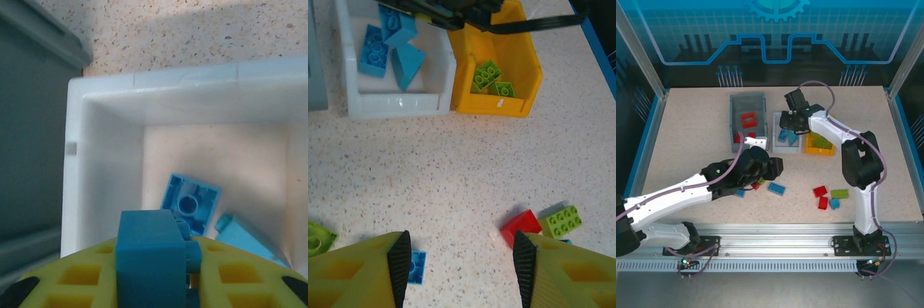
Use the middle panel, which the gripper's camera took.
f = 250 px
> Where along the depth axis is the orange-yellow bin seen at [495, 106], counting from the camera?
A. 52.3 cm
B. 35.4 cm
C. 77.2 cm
B. 35.4 cm
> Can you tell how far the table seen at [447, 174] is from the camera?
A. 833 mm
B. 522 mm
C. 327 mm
C. 327 mm
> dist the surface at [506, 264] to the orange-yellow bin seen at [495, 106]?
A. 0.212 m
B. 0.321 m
A. 0.212 m
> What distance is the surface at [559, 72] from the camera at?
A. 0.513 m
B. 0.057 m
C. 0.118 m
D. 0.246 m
A. 0.513 m
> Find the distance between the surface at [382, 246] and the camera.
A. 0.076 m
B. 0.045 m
A. 0.076 m
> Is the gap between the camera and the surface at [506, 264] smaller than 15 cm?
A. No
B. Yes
A. No
